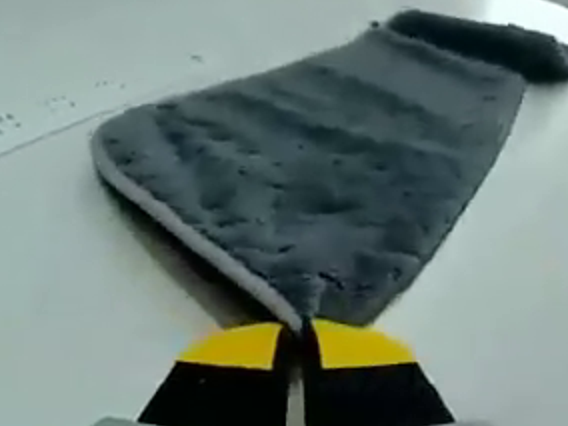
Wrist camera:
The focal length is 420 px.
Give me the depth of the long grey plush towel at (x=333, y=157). approx. 0.205 m
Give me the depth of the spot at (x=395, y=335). approx. 0.141 m
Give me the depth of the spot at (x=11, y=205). approx. 0.165 m
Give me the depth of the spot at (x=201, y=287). approx. 0.150 m
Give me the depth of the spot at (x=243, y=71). approx. 0.309 m
